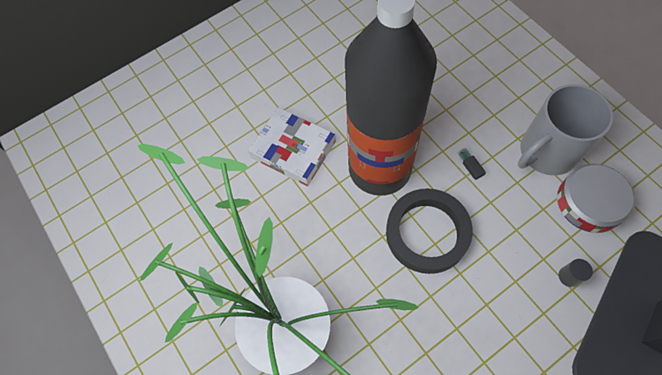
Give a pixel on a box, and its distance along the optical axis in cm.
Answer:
[292, 146], 68.0 cm

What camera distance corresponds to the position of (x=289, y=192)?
0.68 metres

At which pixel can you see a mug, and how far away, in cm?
[573, 119], 66.6 cm

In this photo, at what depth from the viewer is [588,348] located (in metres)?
0.57

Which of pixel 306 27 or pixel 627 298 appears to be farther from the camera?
pixel 306 27

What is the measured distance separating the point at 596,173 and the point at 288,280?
1.352 feet

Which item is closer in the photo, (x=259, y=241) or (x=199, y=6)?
(x=259, y=241)

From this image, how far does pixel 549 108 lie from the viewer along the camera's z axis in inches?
25.77

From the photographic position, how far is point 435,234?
64.6cm

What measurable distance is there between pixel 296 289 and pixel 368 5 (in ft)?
1.62

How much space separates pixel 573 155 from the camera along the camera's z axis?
61.7cm

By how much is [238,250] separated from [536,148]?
1.293ft

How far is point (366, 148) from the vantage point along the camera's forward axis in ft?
1.83

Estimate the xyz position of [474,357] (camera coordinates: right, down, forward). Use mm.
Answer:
(168, 200, 584)

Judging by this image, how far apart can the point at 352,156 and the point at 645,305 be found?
38.9cm

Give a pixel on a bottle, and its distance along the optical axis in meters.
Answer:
(387,98), 0.457 meters

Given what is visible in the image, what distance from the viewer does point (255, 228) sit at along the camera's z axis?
661 millimetres

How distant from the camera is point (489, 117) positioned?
27.96 inches

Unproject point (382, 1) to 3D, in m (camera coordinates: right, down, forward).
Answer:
(0.041, -0.151, 0.403)

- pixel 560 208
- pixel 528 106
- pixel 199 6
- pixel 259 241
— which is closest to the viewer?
pixel 259 241
